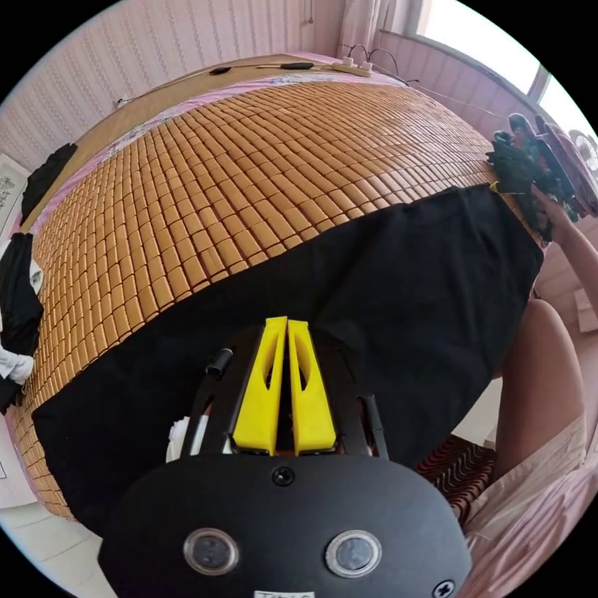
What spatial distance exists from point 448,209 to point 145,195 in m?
0.475

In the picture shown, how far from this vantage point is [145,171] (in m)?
0.275

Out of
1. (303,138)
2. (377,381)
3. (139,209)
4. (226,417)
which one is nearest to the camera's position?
(226,417)

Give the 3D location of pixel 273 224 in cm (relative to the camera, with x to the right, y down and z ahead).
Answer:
(-3.0, -8.9, 23.1)

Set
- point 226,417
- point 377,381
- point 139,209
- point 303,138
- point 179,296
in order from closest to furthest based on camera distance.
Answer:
point 226,417 < point 377,381 < point 179,296 < point 139,209 < point 303,138

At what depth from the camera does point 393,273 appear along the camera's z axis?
19.0 centimetres

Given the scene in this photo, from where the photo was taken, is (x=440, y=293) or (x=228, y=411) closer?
(x=228, y=411)

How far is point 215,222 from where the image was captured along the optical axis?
235 millimetres

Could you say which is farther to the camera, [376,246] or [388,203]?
[388,203]

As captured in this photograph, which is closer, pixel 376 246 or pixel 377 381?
pixel 377 381

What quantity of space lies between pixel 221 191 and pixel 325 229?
162 millimetres

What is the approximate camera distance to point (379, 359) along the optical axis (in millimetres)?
166

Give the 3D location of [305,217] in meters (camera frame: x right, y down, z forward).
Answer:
(0.008, -0.099, 0.235)

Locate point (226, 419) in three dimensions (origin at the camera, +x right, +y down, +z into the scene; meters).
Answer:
(-0.026, 0.042, 0.060)

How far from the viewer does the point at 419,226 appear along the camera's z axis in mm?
214

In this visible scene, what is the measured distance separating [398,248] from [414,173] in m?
0.205

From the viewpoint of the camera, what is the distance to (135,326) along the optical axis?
18.1 centimetres

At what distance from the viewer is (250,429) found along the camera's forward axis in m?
0.058

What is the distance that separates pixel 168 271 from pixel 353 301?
0.209 m

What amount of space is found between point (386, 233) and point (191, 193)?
0.885 ft

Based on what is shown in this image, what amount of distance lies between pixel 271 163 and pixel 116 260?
270 mm

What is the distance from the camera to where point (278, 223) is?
0.231 meters

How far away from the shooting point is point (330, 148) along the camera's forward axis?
0.947ft
